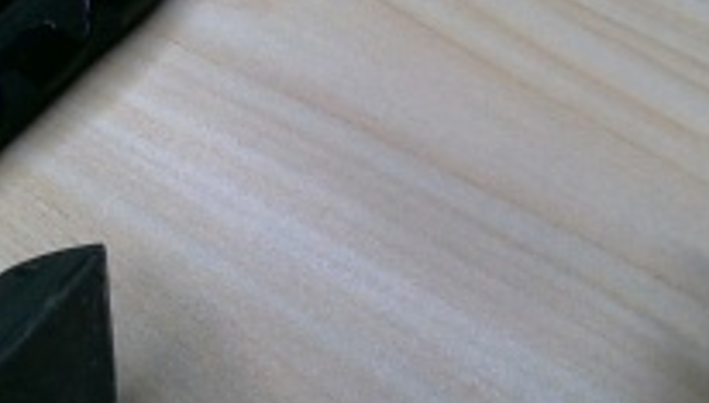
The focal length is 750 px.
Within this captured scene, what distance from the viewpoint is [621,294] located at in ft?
0.366

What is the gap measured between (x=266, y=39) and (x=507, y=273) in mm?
59

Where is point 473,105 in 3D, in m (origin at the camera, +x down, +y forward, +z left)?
(-0.016, 0.128, -0.020)

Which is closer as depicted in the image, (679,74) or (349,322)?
(349,322)

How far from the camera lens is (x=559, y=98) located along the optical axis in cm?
12.9

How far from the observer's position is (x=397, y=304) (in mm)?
110

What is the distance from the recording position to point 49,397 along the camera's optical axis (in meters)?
0.072

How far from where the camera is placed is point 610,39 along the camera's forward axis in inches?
5.35

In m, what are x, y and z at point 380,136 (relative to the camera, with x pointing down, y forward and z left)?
(-0.011, 0.124, -0.004)

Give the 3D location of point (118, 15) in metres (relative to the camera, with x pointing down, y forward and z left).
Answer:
(-0.033, 0.133, 0.042)

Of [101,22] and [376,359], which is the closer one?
[376,359]

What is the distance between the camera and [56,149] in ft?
0.399

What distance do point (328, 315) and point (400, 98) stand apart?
0.135 feet

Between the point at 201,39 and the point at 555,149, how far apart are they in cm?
6.4

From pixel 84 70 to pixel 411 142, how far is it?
0.190 feet

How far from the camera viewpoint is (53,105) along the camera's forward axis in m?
0.126

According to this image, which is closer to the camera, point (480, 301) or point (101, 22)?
point (480, 301)

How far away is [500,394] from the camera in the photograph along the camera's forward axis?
10.4 centimetres

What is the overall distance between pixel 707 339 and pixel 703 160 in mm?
31

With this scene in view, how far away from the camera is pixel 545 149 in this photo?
0.124m
